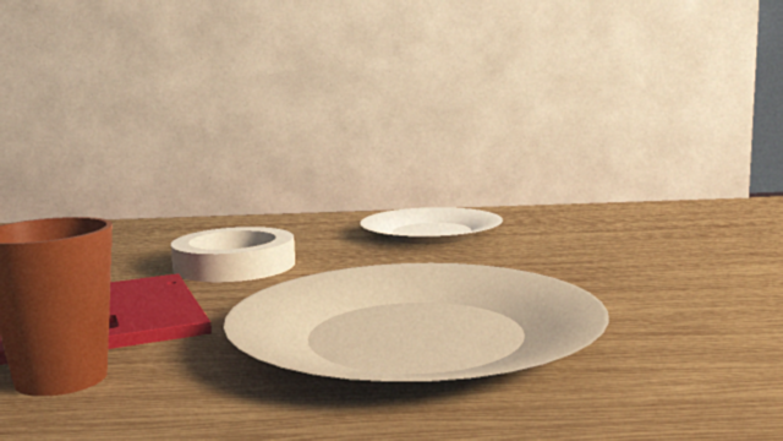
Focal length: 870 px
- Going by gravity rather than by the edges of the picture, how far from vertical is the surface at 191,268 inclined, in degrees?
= 0
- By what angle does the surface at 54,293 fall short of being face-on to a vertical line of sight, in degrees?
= 83
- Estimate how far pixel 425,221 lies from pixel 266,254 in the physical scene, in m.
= 0.235
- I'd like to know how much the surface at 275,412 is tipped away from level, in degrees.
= 0
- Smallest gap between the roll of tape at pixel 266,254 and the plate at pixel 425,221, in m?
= 0.084
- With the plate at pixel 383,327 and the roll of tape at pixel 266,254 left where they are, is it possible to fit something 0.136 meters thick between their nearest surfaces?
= Nope
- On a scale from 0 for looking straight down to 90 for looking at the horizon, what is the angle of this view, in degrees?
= 79
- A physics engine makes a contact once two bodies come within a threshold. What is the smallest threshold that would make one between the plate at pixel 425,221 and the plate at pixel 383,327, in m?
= 0.126
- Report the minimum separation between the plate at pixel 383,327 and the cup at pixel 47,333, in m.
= 0.067
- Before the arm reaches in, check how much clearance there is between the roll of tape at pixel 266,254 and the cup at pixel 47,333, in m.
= 0.185
